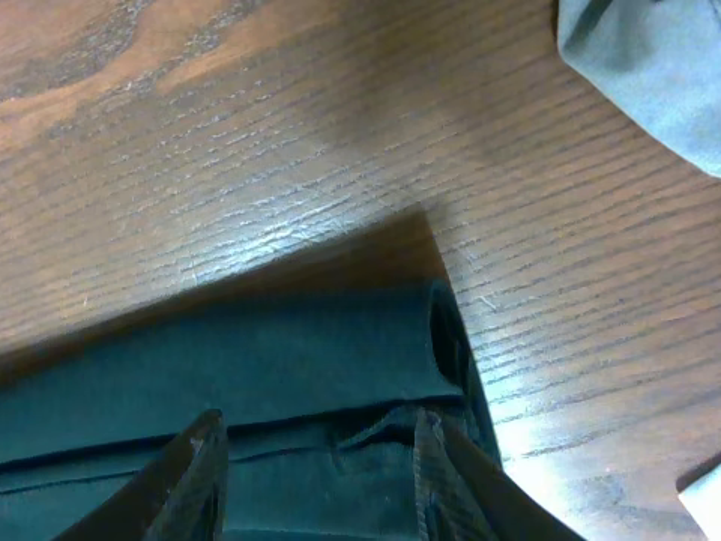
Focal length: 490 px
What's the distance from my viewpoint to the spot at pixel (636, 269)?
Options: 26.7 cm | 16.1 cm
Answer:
16.1 cm
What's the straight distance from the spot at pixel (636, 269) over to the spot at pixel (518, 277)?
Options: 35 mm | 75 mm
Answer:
35 mm
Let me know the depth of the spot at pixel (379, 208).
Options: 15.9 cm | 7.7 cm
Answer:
15.9 cm
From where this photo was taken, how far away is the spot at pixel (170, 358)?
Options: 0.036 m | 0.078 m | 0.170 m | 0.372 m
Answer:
0.170 m
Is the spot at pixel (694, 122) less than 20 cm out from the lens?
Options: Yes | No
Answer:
Yes
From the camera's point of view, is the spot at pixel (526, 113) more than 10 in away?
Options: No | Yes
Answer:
No
